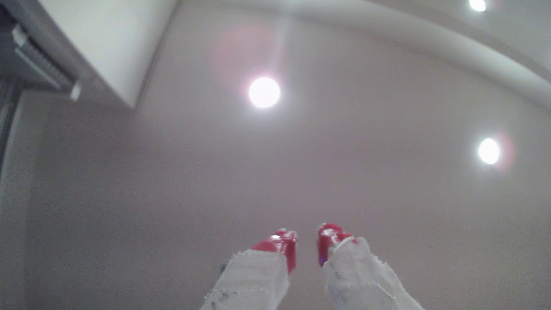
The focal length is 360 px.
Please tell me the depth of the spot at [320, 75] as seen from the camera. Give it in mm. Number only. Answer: 574
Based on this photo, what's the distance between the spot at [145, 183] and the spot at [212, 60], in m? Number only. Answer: 0.228
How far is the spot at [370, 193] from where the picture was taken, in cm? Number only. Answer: 54.9
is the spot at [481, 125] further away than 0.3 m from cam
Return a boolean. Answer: True
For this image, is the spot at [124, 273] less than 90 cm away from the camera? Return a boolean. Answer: True
